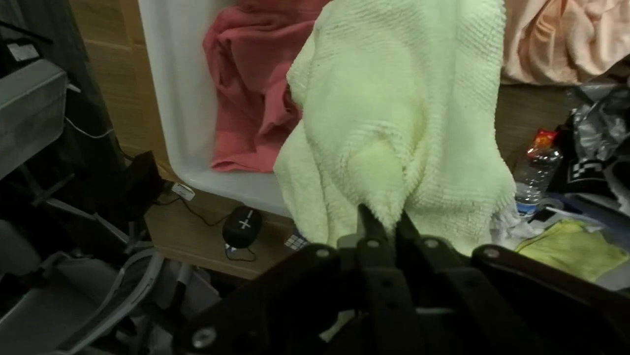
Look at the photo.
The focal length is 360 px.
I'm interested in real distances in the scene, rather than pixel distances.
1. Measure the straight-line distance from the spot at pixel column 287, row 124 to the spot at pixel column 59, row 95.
approximately 205.1 centimeters
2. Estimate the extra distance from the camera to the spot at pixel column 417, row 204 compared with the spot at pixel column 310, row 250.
approximately 4.0 centimeters
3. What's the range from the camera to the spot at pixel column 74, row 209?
approximately 256.2 centimeters
